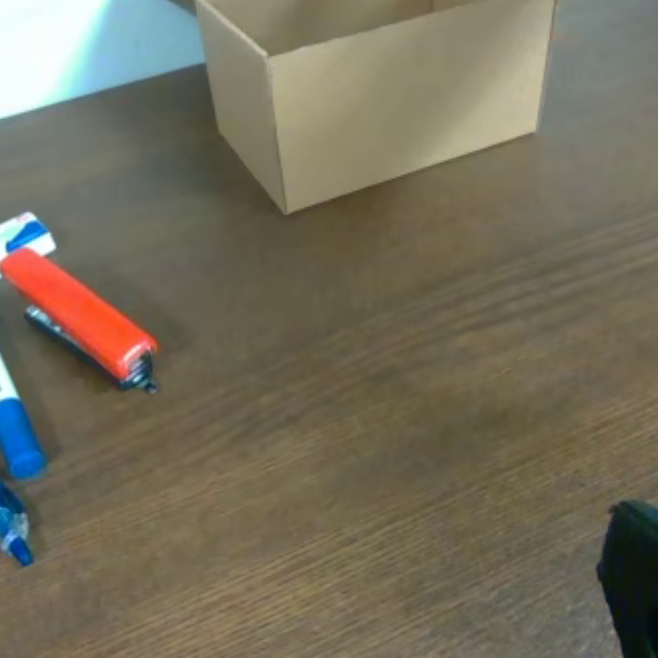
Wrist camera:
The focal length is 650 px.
- For the fingertips to meet the box near [380, 41], what sideways, vertical and forward/back shift is required? Roughly is fine. Write numbers in words.
- right forty-eight millimetres, then up forty-six millimetres, then forward three hundred twenty-two millimetres
- tool tip to the blue pen near [1, 512], distance please
Roughly is fine. Write numbers in words.
- two hundred ten millimetres
